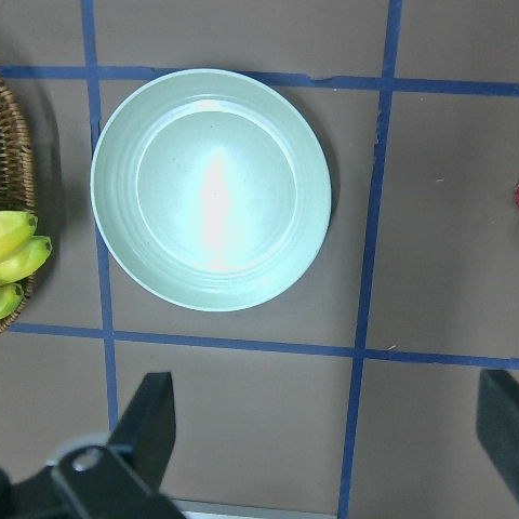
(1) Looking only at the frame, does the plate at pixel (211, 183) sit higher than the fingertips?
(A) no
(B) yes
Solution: B
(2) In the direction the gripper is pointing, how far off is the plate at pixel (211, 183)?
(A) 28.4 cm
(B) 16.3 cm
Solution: A
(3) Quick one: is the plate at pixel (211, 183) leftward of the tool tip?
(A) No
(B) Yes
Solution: B
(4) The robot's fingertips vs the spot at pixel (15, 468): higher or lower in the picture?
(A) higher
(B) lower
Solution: A
